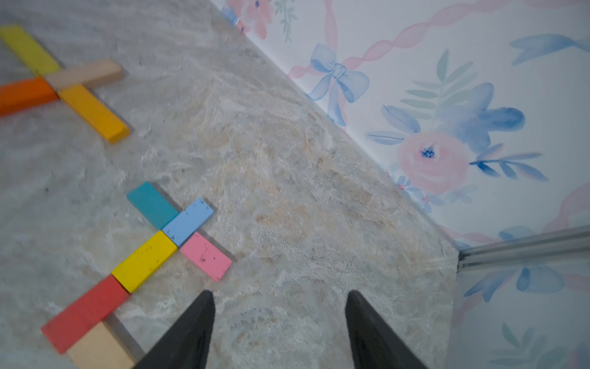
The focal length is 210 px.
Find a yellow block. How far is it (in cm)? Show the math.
Location: (134, 271)
Opposite edges: (135, 251), (154, 271)
Apparent size = √((154 - 135)² + (271 - 251)²) = 28 px
Real size ≈ 3.1 cm
Distance = focal length × real size / apparent size = 210 × 3.1 / 28 = 23.2 cm
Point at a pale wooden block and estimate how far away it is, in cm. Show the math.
Location: (93, 74)
Opposite edges: (81, 65), (87, 88)
Apparent size = √((87 - 81)² + (88 - 65)²) = 24 px
Real size ≈ 3.5 cm
Distance = focal length × real size / apparent size = 210 × 3.5 / 24 = 30.6 cm
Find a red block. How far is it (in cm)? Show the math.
Location: (64, 329)
Opposite edges: (75, 301), (95, 325)
Apparent size = √((95 - 75)² + (325 - 301)²) = 31 px
Real size ≈ 2.9 cm
Distance = focal length × real size / apparent size = 210 × 2.9 / 31 = 19.6 cm
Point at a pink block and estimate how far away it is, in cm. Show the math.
Location: (197, 249)
Opposite edges: (187, 240), (225, 272)
Apparent size = √((225 - 187)² + (272 - 240)²) = 50 px
Real size ≈ 6.0 cm
Distance = focal length × real size / apparent size = 210 × 6.0 / 50 = 25.2 cm
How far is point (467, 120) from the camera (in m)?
0.381
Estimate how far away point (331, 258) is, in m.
0.345
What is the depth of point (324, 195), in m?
0.394
